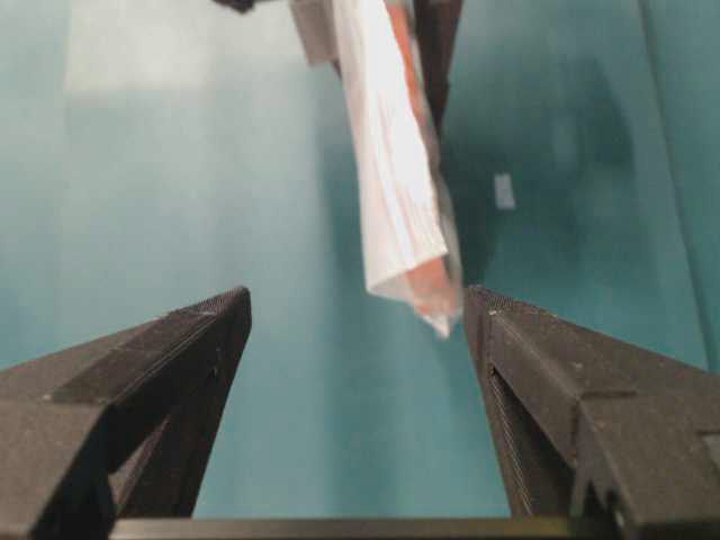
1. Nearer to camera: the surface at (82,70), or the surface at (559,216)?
The surface at (559,216).
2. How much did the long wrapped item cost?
Can't tell from the photo.
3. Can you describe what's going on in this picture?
Two dark gripper fingers reach in from the lower corners over a smooth teal surface. Beyond them, a long whitish and orange item that looks like a wrapper or packet extends down from the top, with dark parts beside its upper end. A small pale rectangle lies to its right, and light reflects off the surface at the upper left.
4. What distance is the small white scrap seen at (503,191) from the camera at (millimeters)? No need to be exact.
391 millimetres.
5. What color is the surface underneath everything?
Teal or blue-green.
